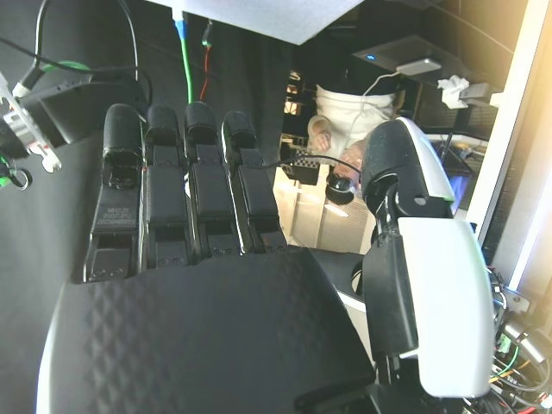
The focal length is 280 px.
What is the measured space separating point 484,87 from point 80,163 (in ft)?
4.010

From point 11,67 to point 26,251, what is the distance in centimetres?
33.3

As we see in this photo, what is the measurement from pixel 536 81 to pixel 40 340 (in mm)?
999

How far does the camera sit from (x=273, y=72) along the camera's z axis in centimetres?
105.5

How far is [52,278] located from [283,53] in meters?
1.049

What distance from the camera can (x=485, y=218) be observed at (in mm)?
400

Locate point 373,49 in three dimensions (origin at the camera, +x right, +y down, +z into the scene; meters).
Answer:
(0.298, -0.552, 0.855)

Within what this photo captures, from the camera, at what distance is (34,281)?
0.540 meters

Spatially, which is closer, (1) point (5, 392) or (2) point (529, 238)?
(2) point (529, 238)

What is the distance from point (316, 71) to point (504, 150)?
123.2 centimetres

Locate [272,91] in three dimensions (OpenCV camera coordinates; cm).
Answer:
(-2.2, -51.8, 107.7)

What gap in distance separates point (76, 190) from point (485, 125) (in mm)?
1596

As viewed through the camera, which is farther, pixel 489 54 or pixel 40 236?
pixel 489 54

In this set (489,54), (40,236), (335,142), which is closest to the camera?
(40,236)

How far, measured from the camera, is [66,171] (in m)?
0.524

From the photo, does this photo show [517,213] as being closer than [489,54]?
Yes

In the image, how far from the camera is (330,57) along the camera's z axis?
132.9cm

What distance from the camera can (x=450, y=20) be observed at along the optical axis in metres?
0.723

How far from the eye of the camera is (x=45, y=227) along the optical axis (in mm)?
527

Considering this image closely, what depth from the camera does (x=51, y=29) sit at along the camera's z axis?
1.522 ft

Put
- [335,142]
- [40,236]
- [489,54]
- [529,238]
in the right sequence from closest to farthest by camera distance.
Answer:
1. [529,238]
2. [40,236]
3. [489,54]
4. [335,142]

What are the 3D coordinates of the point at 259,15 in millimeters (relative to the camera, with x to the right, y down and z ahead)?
(-27, -289, 372)

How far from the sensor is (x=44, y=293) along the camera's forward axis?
555mm
